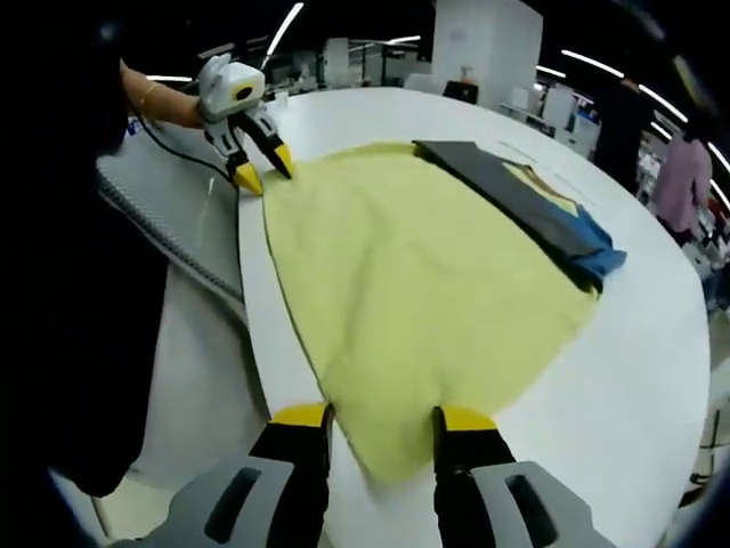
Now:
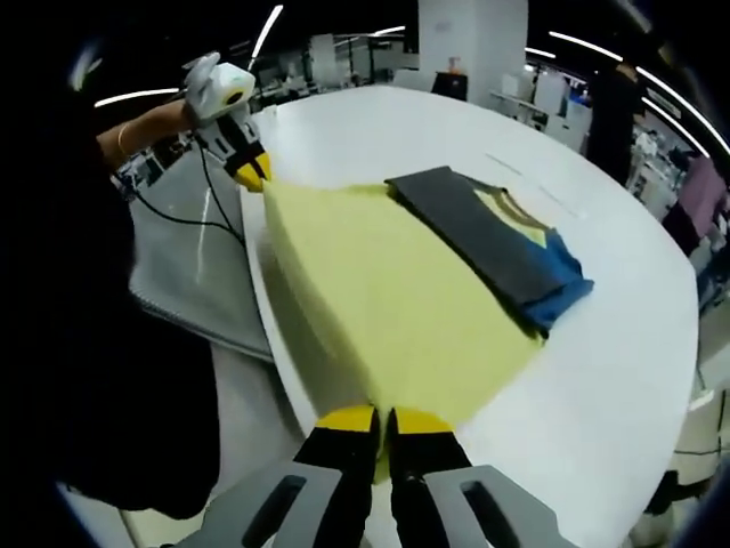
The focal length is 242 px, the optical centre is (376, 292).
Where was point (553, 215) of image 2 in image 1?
[575, 198]
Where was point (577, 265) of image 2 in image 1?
[608, 238]
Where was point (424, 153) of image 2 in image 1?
[439, 133]
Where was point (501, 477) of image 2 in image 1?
on the gripper
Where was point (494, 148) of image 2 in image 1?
[508, 140]
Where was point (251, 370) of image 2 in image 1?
[214, 317]
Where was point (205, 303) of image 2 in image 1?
[174, 221]
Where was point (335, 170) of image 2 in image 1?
[346, 137]
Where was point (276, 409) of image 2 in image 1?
[241, 380]
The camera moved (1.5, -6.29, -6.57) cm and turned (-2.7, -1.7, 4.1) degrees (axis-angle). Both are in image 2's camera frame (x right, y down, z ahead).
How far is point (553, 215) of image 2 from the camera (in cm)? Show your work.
In image 1: (575, 198)
Lens distortion: too large to triangulate
Depth by eye ≈ 34.5 cm
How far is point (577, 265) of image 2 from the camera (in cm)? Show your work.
In image 1: (608, 238)
Lens distortion: too large to triangulate
Depth by eye ≈ 25.6 cm
